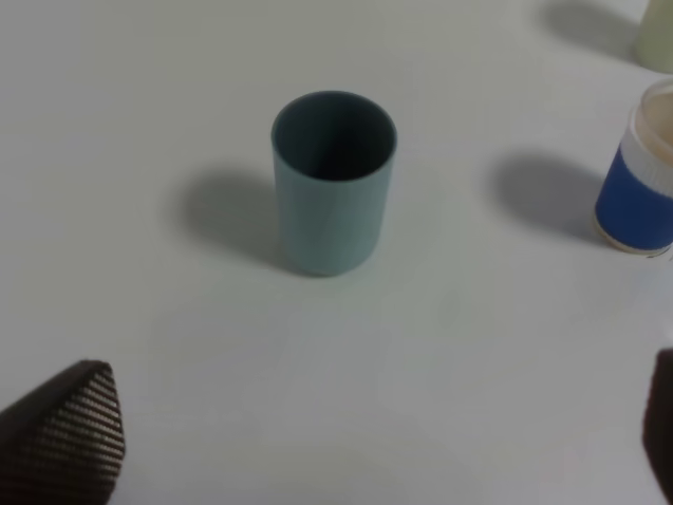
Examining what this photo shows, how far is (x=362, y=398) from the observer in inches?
13.51

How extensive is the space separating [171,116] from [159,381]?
21.9cm

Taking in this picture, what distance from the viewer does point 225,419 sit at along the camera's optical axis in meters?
0.33

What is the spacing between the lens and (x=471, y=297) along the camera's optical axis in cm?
38.8

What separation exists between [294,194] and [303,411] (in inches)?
4.49

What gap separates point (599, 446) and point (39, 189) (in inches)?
14.67

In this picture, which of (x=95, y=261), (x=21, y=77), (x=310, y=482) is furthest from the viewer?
(x=21, y=77)

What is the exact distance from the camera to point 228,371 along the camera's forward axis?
1.150 feet

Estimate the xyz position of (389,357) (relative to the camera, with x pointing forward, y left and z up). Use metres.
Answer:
(0.360, -0.030, -0.059)

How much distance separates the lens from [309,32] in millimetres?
553

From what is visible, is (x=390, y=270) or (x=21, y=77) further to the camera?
(x=21, y=77)

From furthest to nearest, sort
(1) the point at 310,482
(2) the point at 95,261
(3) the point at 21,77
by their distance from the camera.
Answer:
(3) the point at 21,77, (2) the point at 95,261, (1) the point at 310,482

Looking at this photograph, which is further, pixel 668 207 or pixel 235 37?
pixel 235 37

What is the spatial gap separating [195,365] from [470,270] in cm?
17.5

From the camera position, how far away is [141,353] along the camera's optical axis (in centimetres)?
35.6

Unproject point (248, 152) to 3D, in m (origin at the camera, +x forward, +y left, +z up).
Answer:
(0.460, 0.063, 0.072)

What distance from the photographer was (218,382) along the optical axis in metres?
0.35

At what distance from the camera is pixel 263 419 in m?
0.33

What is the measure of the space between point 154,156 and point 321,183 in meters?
0.18

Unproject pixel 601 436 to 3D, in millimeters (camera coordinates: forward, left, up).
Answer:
(335, -136, -95)

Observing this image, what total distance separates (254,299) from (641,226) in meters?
0.24

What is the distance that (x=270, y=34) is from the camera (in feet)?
1.80
